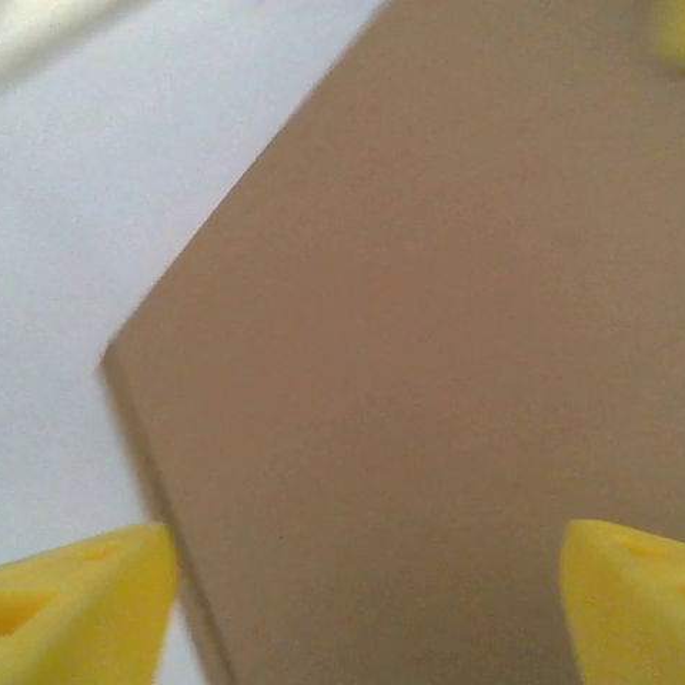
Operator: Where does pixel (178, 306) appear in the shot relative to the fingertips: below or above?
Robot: above
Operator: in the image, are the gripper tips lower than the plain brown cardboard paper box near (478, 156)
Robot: yes
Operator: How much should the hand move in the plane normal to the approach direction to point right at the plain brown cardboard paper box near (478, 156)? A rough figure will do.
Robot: right: 3 centimetres; up: 5 centimetres
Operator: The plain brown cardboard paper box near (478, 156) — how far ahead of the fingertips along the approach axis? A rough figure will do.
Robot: 11 centimetres
